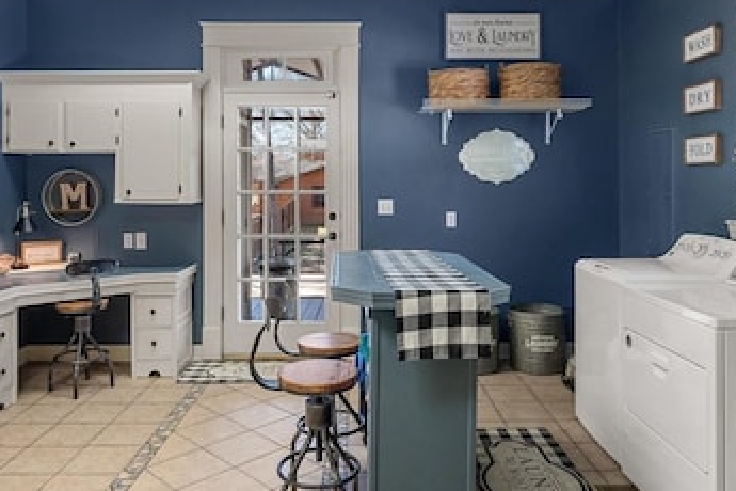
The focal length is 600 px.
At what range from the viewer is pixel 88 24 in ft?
13.6

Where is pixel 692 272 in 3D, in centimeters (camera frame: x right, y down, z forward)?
(159, 11, 295)

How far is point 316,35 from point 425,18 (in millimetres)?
797

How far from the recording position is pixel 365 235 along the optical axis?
4.35 metres

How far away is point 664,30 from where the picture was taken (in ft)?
11.6

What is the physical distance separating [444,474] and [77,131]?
10.6 ft

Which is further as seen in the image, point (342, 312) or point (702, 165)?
point (342, 312)

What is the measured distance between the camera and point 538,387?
3.92 m

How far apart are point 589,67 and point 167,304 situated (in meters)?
3.38

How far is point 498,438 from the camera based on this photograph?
10.4 feet

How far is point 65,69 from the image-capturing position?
4198 mm

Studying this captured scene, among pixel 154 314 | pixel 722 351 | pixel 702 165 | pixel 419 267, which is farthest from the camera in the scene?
pixel 154 314

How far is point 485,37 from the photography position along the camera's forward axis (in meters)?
4.15

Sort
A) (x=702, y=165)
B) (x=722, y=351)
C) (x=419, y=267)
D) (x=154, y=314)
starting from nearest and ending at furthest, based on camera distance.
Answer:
(x=722, y=351) → (x=419, y=267) → (x=702, y=165) → (x=154, y=314)

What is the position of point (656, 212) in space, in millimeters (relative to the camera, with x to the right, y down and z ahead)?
(1822, -226, 3766)

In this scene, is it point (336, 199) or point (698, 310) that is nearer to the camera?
point (698, 310)

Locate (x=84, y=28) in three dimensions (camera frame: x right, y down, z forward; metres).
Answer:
(-2.04, -1.57, 4.15)

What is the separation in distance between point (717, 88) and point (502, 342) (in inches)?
86.7

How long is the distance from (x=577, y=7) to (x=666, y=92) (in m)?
1.04

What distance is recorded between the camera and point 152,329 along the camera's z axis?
405cm

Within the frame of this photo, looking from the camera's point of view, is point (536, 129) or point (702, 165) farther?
point (536, 129)

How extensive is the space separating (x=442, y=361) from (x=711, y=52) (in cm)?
227

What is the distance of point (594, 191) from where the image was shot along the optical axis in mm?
4327
